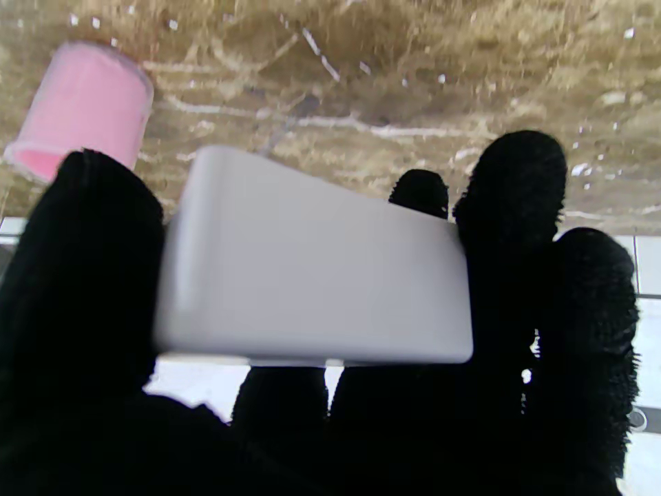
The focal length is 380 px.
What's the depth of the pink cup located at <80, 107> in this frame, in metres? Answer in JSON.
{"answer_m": 0.229}

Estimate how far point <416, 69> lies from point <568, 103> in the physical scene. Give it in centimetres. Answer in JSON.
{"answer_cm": 10.7}

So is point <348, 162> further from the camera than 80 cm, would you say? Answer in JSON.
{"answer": false}

